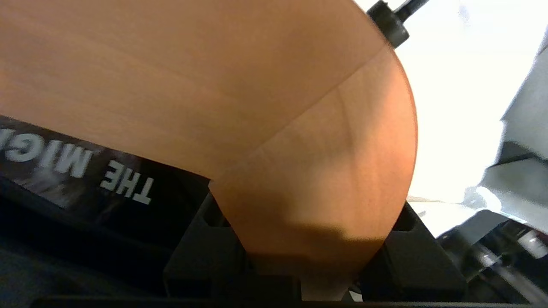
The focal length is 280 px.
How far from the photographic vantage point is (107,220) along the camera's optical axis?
188 mm

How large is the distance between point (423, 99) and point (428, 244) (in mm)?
174

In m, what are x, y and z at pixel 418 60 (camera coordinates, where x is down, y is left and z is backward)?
(-0.068, -0.101, -0.202)

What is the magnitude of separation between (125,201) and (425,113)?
0.775 ft

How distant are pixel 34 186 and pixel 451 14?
0.288 meters

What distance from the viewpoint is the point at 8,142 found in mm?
160

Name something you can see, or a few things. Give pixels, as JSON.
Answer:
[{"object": "black garment", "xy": [76, 171]}, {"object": "wooden hanger", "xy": [274, 107]}]

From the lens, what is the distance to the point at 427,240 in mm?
77

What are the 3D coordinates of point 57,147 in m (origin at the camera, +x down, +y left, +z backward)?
(-0.005, 0.136, -0.173)

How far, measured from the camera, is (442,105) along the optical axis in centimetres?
22.2

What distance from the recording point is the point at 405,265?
0.230ft

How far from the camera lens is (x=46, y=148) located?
0.557 feet

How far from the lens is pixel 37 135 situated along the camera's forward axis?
16.6 cm

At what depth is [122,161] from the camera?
19.2 cm

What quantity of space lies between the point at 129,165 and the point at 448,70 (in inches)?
9.52
